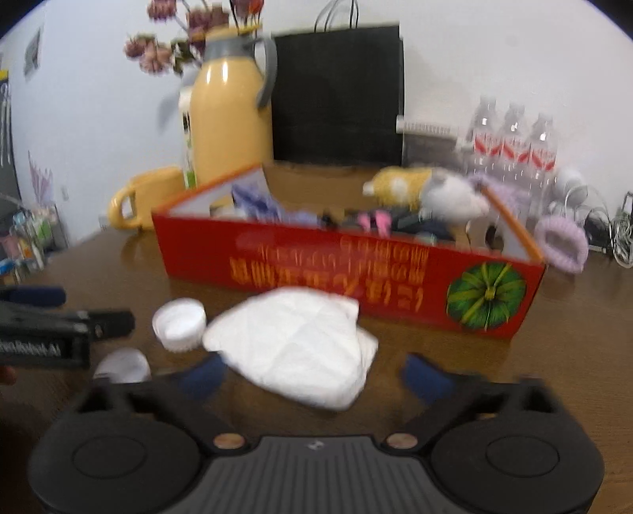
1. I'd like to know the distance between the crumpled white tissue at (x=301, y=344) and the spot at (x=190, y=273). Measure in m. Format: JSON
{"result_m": 0.159}
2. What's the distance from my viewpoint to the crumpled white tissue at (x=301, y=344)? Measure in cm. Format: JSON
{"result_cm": 15.6}
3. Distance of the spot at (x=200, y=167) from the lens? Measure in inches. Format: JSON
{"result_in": 16.8}
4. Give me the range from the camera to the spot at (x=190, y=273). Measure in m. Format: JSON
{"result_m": 0.261}
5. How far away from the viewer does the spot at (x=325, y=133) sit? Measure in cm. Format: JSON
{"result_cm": 48.4}
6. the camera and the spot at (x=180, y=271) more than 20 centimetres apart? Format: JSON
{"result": true}
